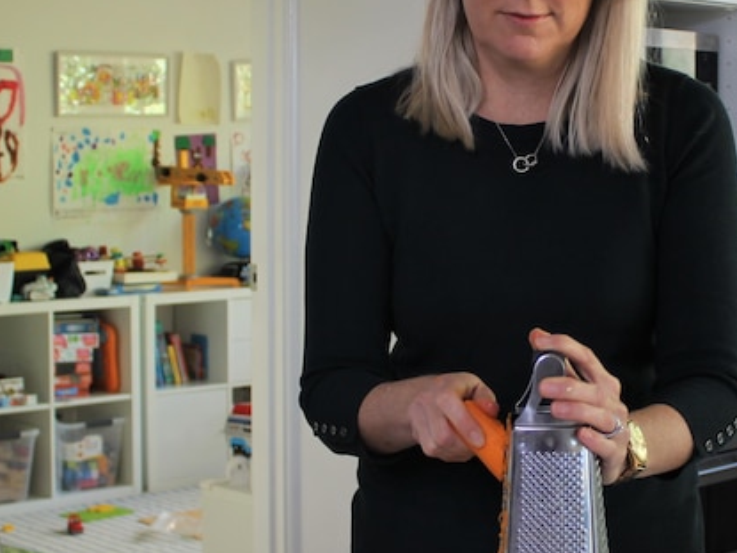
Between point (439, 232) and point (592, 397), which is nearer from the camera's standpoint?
point (592, 397)

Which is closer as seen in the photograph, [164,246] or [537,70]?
[537,70]

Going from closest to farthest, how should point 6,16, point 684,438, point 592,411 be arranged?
point 592,411
point 684,438
point 6,16

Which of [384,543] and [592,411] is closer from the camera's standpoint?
[592,411]

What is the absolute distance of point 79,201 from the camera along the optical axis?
5.74 meters

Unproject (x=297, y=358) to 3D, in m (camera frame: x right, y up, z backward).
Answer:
(-0.16, -0.18, -3.15)

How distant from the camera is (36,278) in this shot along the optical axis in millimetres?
5504

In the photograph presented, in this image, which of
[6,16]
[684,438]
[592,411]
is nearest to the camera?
[592,411]

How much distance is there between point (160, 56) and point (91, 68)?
12.8 inches

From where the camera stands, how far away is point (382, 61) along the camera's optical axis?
2.88m

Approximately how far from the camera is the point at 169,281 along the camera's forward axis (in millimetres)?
5801

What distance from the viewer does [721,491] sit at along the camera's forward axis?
2.90 meters

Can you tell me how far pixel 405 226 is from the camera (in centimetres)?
148

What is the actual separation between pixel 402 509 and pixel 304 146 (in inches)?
67.2

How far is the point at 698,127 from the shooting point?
146cm

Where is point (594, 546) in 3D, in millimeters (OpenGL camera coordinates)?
(177, -212, -1090)

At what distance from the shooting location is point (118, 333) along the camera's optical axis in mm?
5668

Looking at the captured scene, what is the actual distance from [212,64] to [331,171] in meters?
4.67

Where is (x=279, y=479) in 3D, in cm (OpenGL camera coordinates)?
(-20, -46, -322)

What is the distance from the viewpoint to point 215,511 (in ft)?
11.7

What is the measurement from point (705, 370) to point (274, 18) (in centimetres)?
195

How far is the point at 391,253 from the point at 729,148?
384mm

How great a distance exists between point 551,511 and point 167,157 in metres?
5.03
